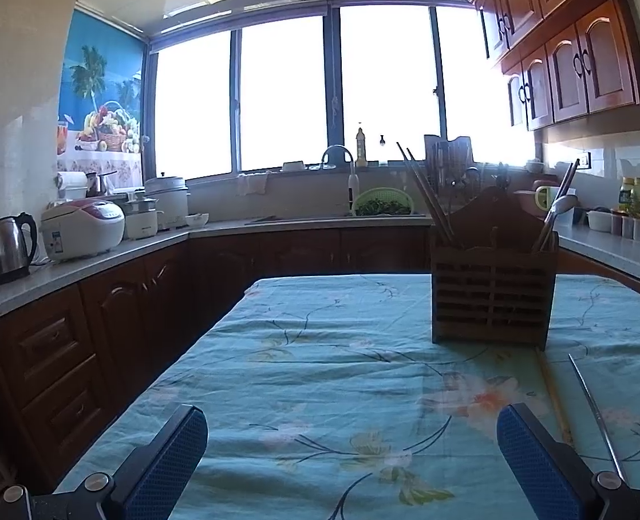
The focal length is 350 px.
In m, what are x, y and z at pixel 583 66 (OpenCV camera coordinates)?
(0.962, -0.793, 0.916)

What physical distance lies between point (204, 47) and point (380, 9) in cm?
121.6

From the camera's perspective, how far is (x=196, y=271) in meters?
1.581

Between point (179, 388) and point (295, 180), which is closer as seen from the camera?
point (179, 388)

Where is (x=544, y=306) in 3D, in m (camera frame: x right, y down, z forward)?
(0.248, 0.046, 0.333)

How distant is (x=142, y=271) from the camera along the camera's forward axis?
1.204 metres

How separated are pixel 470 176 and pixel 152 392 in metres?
1.729

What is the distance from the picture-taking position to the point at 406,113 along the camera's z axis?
6.559 feet

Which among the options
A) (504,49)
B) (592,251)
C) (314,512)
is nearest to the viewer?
(314,512)

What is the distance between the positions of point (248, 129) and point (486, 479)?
2.299 metres

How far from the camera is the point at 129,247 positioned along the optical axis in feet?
4.098

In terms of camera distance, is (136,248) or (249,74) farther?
(249,74)

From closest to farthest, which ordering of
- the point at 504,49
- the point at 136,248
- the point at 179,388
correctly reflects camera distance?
the point at 179,388 < the point at 136,248 < the point at 504,49

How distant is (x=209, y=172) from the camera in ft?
7.343

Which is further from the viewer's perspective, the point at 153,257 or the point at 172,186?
the point at 172,186

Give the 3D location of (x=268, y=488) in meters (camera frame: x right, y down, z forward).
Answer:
(-0.037, 0.144, 0.189)

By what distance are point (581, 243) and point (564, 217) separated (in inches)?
19.54

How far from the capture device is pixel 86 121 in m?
1.578

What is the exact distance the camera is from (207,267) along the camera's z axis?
1569 millimetres

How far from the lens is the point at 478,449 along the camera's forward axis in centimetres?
20.5

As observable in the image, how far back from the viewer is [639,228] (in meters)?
0.812

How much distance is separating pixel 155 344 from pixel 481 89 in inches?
89.03

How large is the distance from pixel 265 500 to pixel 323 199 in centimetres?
185.6
